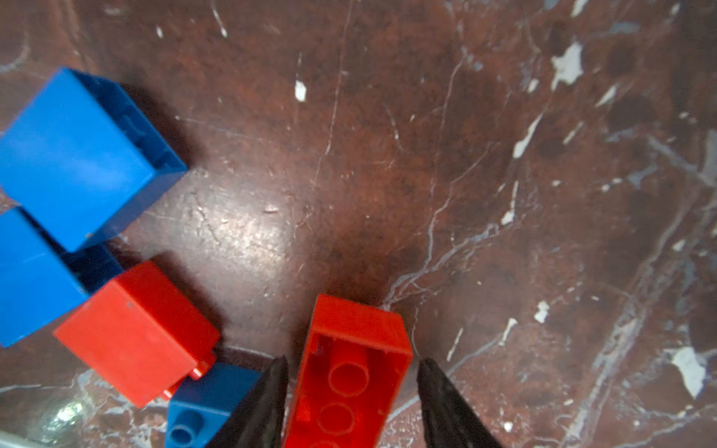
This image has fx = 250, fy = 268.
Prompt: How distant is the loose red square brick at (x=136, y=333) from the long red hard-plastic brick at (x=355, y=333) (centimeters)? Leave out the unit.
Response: 7.3

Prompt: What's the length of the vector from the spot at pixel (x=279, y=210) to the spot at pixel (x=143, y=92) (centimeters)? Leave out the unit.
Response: 5.4

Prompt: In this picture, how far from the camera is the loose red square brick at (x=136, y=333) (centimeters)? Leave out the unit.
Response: 8.4

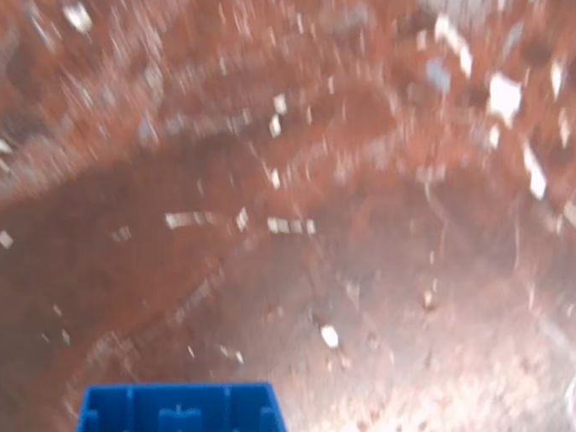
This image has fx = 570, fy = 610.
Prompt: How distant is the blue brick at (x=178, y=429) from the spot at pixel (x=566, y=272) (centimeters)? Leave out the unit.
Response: 13.7

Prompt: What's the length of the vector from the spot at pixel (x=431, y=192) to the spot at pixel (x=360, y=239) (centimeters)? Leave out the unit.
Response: 2.5

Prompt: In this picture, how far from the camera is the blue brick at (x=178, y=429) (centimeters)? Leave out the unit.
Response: 8.8

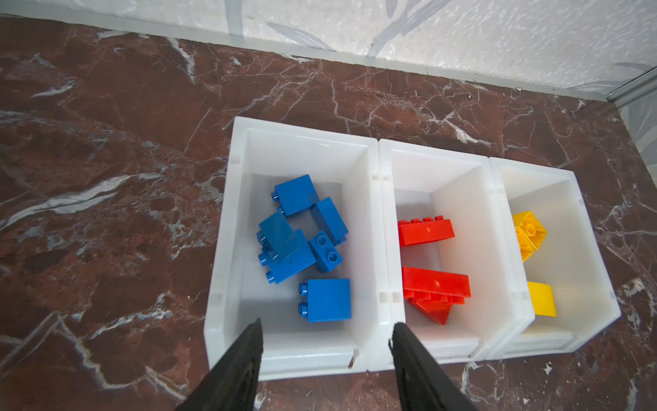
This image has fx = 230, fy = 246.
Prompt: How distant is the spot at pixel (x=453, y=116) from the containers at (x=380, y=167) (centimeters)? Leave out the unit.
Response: 23.5

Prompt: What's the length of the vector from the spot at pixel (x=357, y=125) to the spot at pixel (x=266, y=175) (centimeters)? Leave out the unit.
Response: 13.6

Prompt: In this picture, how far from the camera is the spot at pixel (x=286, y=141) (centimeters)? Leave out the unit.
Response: 19.3

